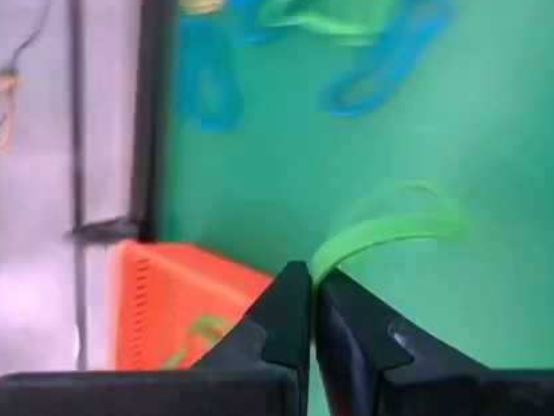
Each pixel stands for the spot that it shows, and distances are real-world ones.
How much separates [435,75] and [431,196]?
0.061m

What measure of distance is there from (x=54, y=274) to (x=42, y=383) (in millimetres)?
2205

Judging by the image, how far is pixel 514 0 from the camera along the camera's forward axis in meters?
0.195

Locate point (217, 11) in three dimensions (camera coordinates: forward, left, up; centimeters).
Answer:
(27.3, 3.7, 12.4)

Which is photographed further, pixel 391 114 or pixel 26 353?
pixel 26 353

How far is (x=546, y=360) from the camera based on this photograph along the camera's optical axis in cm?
21.1

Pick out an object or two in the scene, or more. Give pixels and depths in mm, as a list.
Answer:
- orange basket (183, 314): 332 mm

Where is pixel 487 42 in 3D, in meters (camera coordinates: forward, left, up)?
(0.203, -0.098, 0.077)

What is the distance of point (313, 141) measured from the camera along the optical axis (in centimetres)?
25.8

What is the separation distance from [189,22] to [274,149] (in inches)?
4.08

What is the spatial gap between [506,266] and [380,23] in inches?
5.44

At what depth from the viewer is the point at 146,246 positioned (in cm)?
28.1

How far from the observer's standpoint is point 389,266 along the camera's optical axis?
24.6 cm

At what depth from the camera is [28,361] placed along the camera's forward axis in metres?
2.221

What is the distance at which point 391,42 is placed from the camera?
22.4cm

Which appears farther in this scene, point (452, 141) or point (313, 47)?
point (313, 47)

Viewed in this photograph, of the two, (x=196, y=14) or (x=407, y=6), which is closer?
(x=407, y=6)

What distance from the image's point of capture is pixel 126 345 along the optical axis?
313 millimetres
